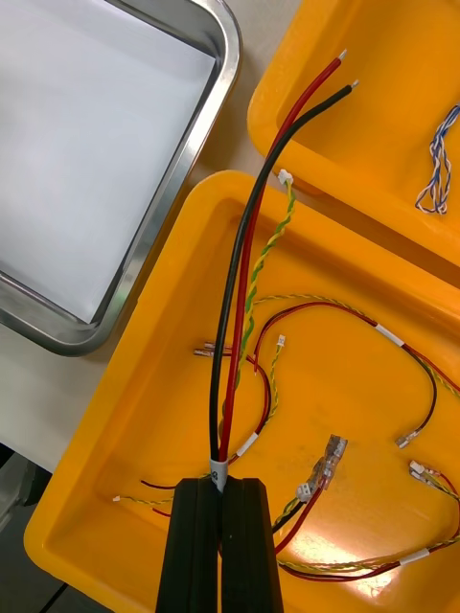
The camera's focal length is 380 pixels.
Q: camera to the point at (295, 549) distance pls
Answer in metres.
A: 0.311 metres
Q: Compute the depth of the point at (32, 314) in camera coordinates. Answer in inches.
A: 11.2 inches
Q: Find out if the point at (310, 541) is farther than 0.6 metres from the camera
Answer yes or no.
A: no
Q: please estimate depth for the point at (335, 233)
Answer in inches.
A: 8.0 inches
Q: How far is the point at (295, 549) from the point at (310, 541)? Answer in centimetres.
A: 1.4 centimetres
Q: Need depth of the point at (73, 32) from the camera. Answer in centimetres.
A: 26.3 centimetres
